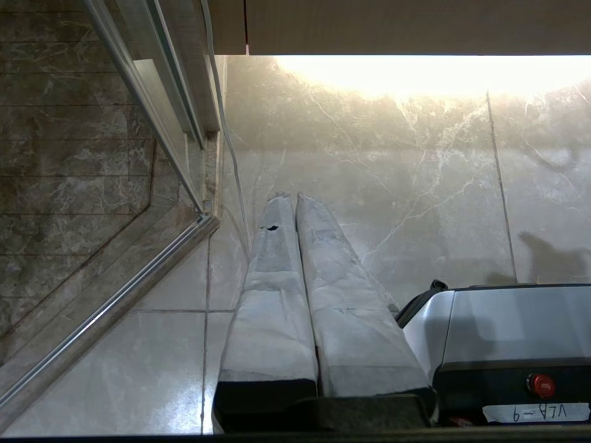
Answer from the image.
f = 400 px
Question: Along the viewing direction, how far away is the surface at column 68, row 103? Roughly is fine.
Answer: 0.70 m

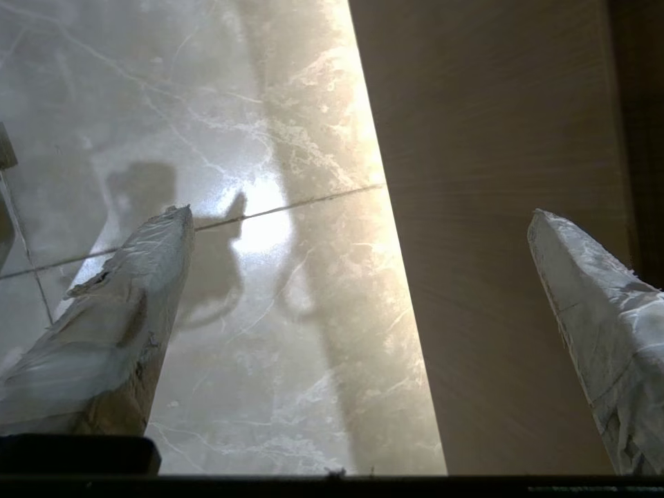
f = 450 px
Question: Along the viewing direction, how far away is the surface at column 136, row 186? Roughly is fine.
Answer: 0.57 m

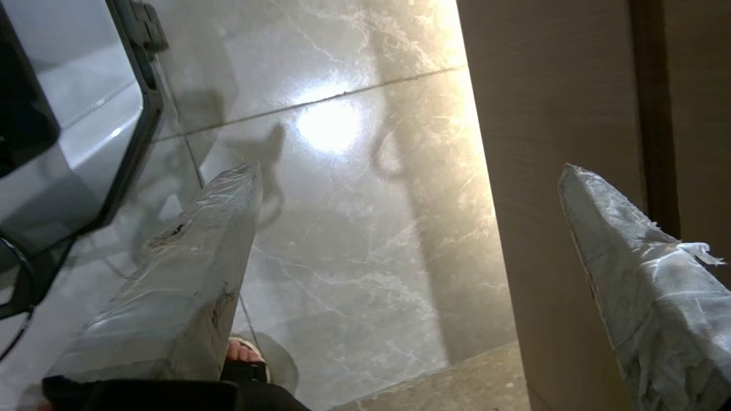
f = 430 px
Question: Along the viewing direction, how far away is the surface at column 567, row 139? Roughly is fine.
Answer: 0.39 m

